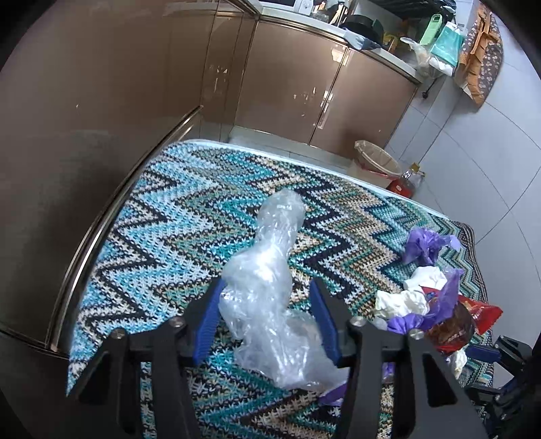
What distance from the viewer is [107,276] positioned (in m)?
0.122

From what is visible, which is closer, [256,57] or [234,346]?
[234,346]

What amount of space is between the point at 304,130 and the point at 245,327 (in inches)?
45.61

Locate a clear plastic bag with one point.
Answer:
(267,287)

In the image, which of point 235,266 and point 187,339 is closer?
point 187,339

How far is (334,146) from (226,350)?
1.226m

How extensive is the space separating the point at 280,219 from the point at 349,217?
116mm

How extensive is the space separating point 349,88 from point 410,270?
40.20 inches

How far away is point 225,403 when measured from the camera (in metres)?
0.095

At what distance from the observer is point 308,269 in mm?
173

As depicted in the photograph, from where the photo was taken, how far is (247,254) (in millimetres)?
127

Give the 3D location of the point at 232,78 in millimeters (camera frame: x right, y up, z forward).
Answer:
(-138, 588, 655)

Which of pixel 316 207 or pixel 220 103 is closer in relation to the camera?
pixel 316 207

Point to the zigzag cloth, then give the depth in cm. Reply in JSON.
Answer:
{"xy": [162, 216], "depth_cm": 16.7}

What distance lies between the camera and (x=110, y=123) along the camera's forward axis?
16.3cm

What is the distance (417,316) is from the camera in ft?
0.397

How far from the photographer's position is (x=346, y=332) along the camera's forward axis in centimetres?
7.2

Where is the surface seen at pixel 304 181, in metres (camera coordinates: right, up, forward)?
(0.043, 0.054, 0.238)

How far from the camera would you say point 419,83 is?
2.254ft
